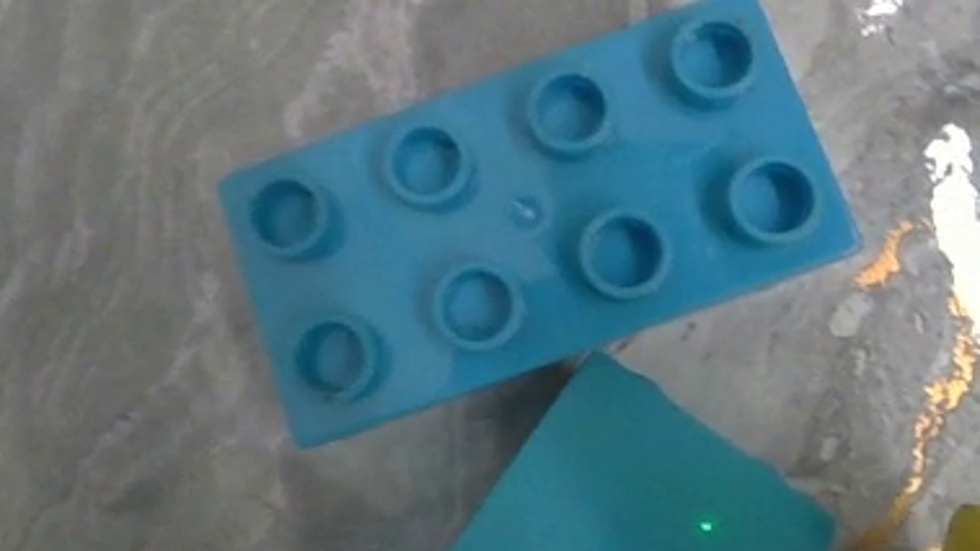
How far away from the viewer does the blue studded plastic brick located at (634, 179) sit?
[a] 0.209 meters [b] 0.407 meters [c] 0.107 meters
c
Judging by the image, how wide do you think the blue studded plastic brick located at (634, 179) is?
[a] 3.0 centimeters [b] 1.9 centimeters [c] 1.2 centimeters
a
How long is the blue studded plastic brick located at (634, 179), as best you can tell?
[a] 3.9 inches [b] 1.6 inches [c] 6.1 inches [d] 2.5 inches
d
